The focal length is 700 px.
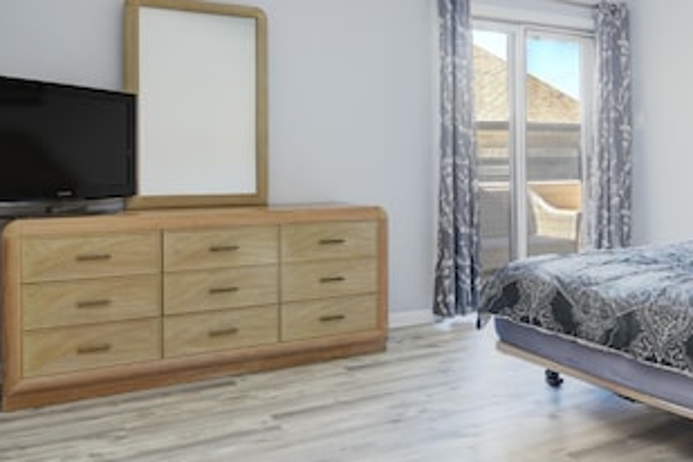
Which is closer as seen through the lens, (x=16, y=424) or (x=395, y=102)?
(x=16, y=424)

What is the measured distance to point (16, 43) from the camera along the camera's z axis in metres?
3.50

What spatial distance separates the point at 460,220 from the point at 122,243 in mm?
2158

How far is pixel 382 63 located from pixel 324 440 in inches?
98.1

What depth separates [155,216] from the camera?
3.35 meters

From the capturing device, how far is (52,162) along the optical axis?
3.26 m

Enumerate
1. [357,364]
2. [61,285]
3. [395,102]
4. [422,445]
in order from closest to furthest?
[422,445], [61,285], [357,364], [395,102]

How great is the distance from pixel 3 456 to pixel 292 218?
1584mm

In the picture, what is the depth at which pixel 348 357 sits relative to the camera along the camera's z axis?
3.85 meters

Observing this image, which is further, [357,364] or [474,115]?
[474,115]

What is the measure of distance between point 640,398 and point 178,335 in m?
2.04

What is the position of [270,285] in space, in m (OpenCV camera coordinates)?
(-0.37, 0.26, 3.60)

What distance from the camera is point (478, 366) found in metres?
3.64

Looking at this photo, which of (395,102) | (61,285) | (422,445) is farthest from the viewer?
(395,102)

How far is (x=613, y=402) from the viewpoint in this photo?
3.04 m

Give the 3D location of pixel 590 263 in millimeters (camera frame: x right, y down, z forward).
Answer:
(1083, 139, 3044)

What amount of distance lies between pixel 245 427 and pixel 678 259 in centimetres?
201

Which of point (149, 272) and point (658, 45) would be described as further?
point (658, 45)

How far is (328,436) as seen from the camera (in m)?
2.78

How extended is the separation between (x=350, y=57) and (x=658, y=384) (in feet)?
8.73

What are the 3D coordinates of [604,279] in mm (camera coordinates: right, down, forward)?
(1036, 189, 2763)

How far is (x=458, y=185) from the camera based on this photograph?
14.8ft

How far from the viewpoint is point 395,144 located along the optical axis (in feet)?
14.6
